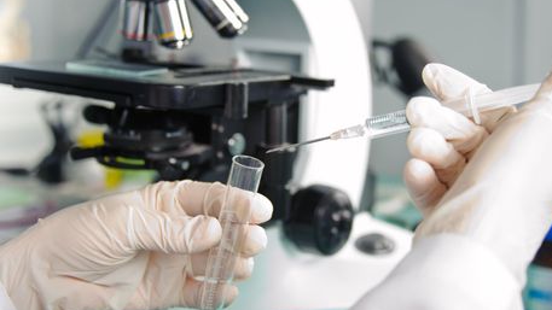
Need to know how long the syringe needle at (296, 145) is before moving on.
Probably 4.2 centimetres.
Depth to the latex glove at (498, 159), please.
47.8 centimetres.
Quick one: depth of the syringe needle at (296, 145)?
Close to 55.7 centimetres.
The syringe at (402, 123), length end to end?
Probably 16.0 centimetres.
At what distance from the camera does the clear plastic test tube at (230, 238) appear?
The camera is 56.6 centimetres from the clear plastic test tube at (230, 238).
